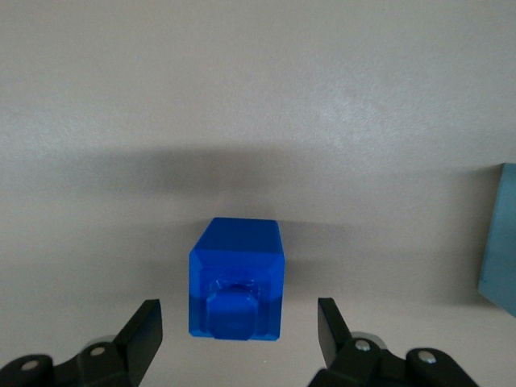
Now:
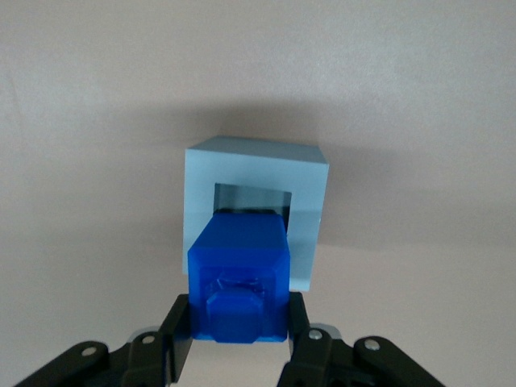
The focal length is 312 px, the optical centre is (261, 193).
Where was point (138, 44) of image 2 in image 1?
[408, 50]
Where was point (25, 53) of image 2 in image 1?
[248, 61]
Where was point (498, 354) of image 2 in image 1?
out of view
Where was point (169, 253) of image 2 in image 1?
[409, 327]
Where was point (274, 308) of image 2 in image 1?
moved
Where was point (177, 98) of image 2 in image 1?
[452, 119]
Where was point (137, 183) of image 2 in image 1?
[378, 232]
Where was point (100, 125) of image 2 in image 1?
[338, 154]
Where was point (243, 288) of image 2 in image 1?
moved
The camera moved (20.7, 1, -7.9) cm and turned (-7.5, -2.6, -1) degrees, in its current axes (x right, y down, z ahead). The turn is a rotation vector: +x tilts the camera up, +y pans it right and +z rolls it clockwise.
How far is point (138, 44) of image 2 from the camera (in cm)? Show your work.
Same point in image 1: (408, 50)
Lens distortion: small
Without the rotation = (408, 50) rotated by (7.5, 2.6, 1) degrees = (441, -4)
Disparity in x = 441 − 138 = 303 px
Pixels from centre = 441 − 261 = 180 px
Depth = (focal length × move right − pixels from centre × move ahead) / disparity = (312 × 20.7 − 180 × (-7.9)) / 303 = (6458.4 − (-1422)) / 303 = 7880.4 / 303 = 26.0 cm
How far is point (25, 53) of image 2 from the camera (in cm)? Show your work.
Same point in image 1: (248, 61)
Lens distortion: small
Without the rotation = (248, 61) rotated by (7.5, 2.6, 1) degrees = (265, 10)
Disparity in x = 265 − 25 = 240 px
Pixels from centre = 265 − 261 = 4 px
Depth = (focal length × move right − pixels from centre × move ahead) / disparity = (312 × 20.7 − 4 × (-7.9)) / 240 = (6458.4 − (-31.6)) / 240 = 6490 / 240 = 27.0 cm
